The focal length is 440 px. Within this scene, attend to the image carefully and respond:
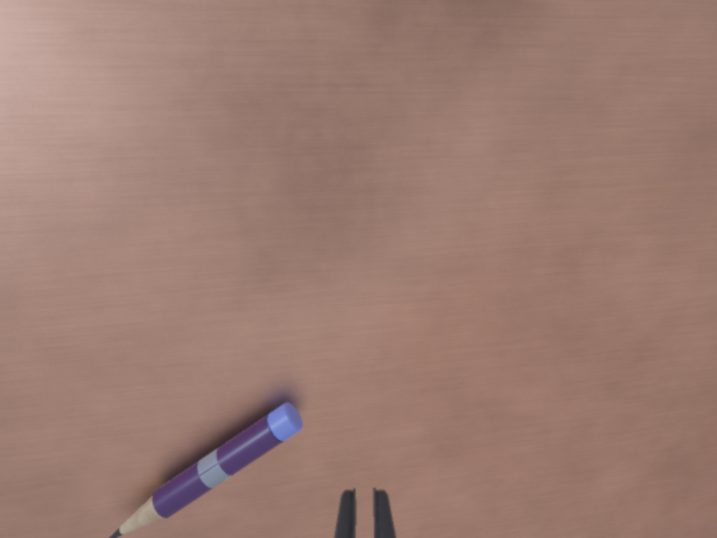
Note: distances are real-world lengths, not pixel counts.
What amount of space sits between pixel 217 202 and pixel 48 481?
179mm

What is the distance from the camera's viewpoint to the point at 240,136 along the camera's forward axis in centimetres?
19.2

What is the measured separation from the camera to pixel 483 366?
0.845 ft

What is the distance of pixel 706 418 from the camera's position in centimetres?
30.6

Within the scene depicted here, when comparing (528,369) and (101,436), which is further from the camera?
(528,369)

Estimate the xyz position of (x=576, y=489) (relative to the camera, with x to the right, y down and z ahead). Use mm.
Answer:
(153, 155, 309)

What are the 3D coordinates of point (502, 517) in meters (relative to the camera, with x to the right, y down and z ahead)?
(0.100, 0.173, 0.306)

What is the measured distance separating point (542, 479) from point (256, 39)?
12.35 inches

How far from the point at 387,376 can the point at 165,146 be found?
0.16 metres

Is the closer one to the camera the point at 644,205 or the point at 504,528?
the point at 644,205

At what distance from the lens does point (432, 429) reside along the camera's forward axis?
0.878 feet

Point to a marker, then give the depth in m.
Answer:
(216, 467), 0.232 m

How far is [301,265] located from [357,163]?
2.22 inches

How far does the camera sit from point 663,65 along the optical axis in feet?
0.70

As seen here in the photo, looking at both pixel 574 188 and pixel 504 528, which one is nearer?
pixel 574 188

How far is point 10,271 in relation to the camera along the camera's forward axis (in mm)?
195

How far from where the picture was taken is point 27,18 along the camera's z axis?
0.17 meters

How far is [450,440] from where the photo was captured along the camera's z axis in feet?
0.90
